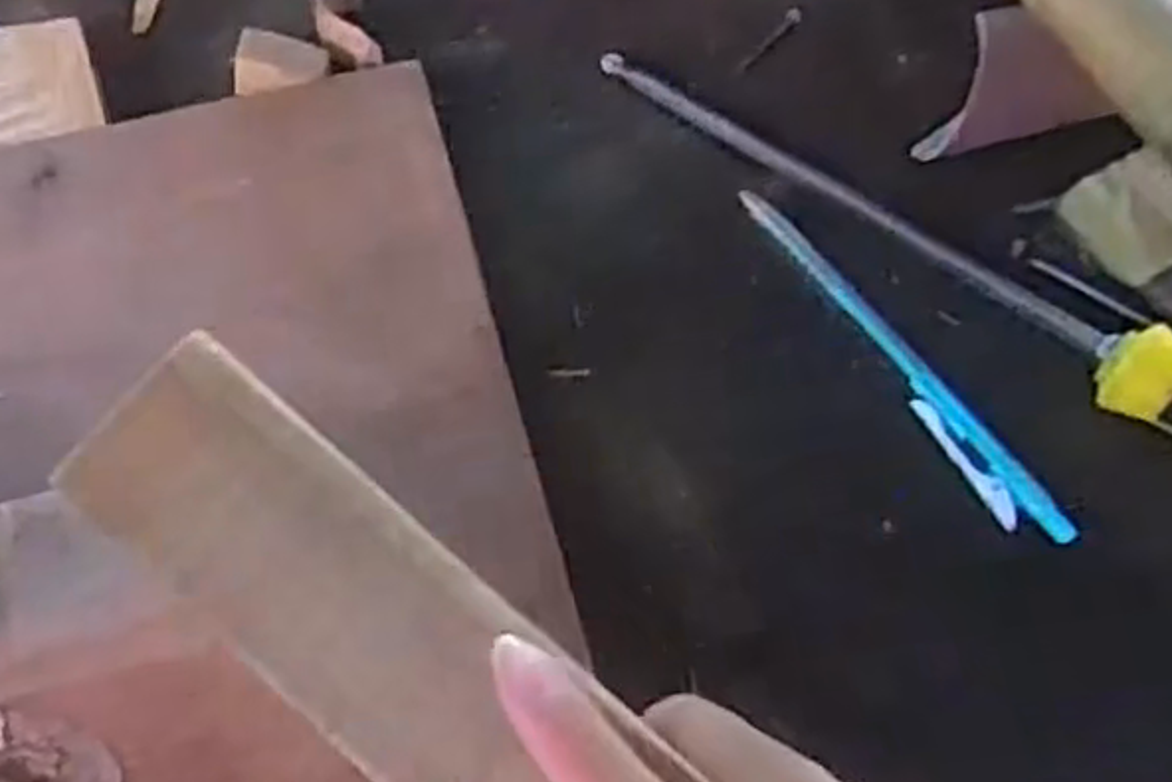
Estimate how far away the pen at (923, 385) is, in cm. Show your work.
Opposite edges: (740, 193), (1058, 546)
Real size across the line of sight ≈ 14.3 cm
Apparent size = √((1058 − 740)² + (546 − 193)²) = 475 px
Focal length ≈ 1280 px
Depth = focal length × real size / apparent size = 1280 × 14.3 / 475 = 38.5 cm
